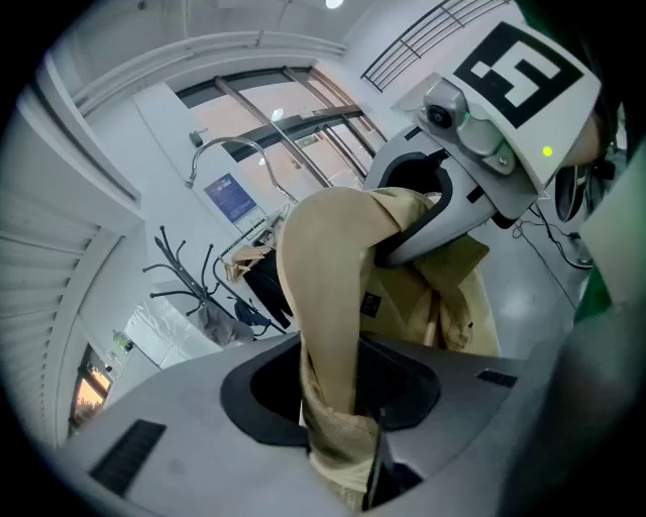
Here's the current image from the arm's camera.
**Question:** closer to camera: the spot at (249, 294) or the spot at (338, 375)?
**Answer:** The spot at (338, 375).

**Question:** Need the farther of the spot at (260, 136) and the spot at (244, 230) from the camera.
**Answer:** The spot at (260, 136).

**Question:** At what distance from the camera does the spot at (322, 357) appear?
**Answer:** 0.073 m.

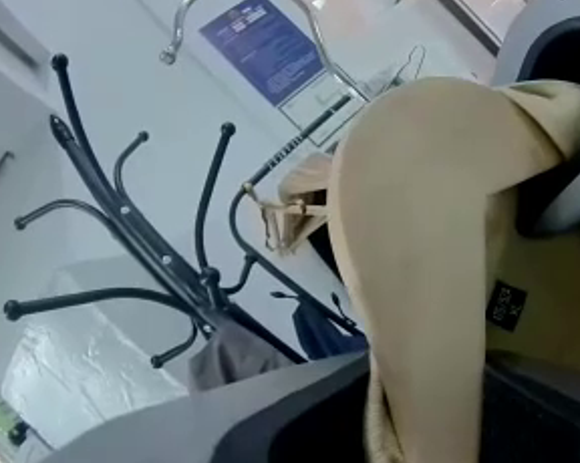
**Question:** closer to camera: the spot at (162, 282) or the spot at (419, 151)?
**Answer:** The spot at (419, 151).

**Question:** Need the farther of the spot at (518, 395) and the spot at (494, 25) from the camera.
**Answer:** The spot at (494, 25).

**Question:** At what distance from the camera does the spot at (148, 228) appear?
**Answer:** 0.457 m.

